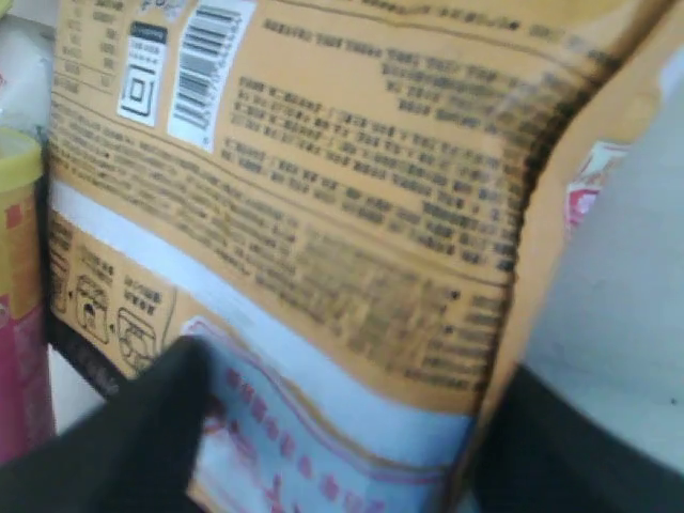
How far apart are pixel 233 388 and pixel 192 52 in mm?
72

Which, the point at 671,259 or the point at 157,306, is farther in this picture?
the point at 157,306

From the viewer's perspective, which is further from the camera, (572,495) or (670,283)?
(670,283)

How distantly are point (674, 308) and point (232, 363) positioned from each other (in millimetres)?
86

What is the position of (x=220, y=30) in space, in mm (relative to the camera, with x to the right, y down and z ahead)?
(-25, -42, 109)

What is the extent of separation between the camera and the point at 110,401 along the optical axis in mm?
87

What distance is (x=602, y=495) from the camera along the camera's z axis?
63 millimetres

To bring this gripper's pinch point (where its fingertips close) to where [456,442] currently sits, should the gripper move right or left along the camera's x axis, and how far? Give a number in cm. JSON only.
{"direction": "right", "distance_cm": 2.1}

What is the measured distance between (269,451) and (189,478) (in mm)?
17

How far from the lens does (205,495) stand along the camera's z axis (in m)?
0.118

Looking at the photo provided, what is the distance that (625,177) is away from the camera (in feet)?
0.334

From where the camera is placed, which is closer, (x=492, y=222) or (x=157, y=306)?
(x=492, y=222)

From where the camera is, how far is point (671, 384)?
9.7 centimetres

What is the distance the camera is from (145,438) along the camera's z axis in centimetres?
8.3

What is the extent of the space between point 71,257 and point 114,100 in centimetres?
4.4

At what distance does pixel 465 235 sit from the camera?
0.079 meters

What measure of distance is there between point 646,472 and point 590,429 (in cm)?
1.3

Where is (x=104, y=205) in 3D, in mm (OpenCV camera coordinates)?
(-58, -7, 130)

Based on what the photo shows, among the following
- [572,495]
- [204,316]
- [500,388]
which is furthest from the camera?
[204,316]

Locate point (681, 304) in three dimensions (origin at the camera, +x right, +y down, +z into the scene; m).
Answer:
(0.062, 0.012, 0.096)

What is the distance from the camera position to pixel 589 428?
8.1cm

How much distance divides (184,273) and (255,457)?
0.042m

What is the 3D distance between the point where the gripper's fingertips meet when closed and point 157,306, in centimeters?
4.4

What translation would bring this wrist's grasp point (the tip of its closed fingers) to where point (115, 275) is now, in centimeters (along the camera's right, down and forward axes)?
(-5.4, -2.2, 0.9)

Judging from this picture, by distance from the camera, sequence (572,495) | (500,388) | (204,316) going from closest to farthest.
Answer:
(572,495) < (500,388) < (204,316)

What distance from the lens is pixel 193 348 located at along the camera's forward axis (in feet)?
0.356
